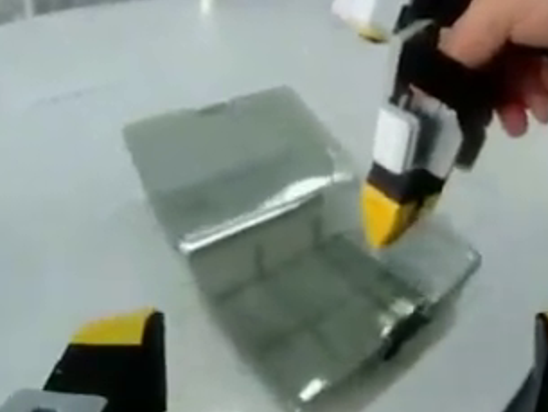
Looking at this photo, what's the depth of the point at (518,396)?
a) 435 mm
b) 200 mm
b
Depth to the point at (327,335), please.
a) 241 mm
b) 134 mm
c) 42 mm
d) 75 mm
a
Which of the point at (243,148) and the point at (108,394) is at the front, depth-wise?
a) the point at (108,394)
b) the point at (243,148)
a
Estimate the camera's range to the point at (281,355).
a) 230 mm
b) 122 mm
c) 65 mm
a
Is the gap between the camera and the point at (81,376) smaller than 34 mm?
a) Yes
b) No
b
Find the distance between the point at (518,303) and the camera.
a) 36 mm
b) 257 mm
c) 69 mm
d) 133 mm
b
